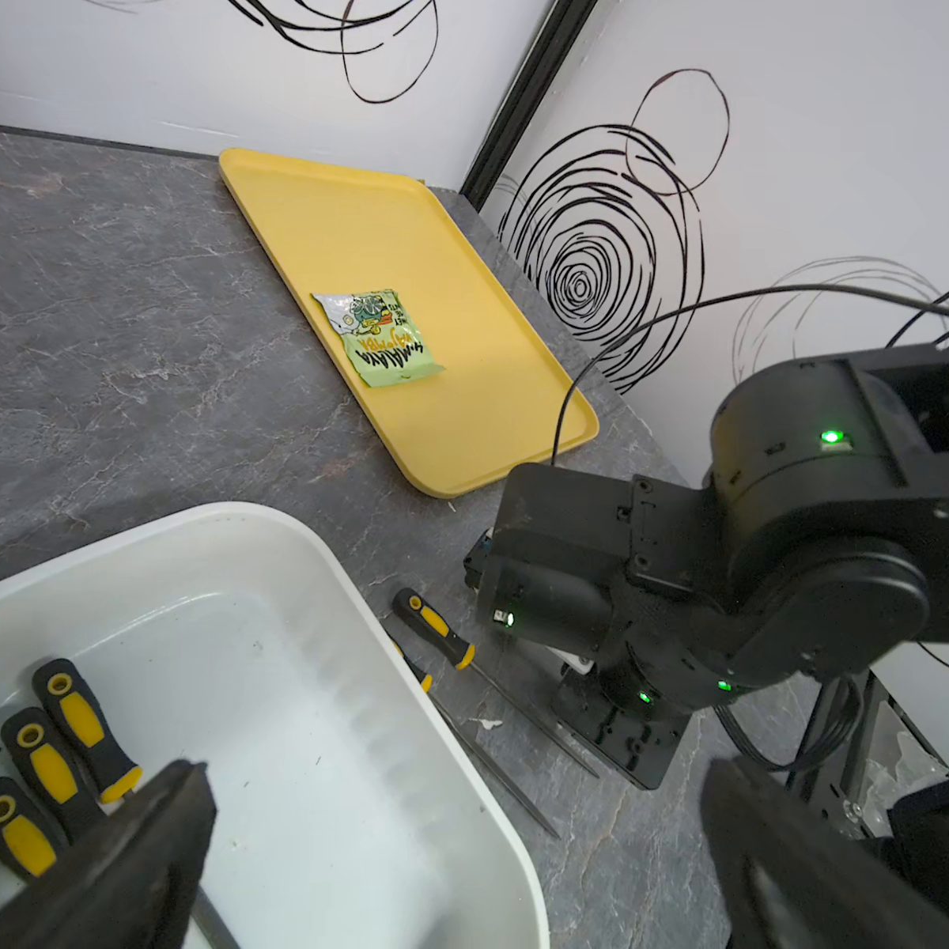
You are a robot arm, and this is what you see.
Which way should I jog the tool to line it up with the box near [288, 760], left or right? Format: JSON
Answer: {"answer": "left"}
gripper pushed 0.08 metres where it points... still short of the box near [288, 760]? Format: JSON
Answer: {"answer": true}
